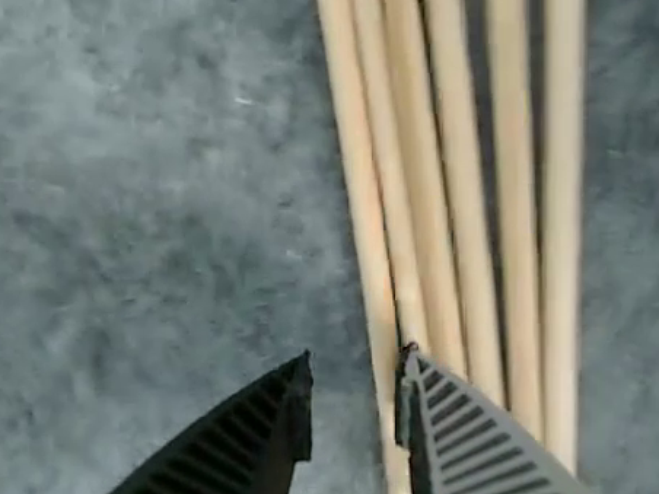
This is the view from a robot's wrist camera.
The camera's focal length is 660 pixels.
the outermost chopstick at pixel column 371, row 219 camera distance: 0.119m
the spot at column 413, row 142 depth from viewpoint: 0.115m
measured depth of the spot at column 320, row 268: 0.125m
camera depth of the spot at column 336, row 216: 0.122m
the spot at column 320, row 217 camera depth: 0.123m
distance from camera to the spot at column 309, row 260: 0.124m
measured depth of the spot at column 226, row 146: 0.122m
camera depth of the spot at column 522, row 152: 0.113m
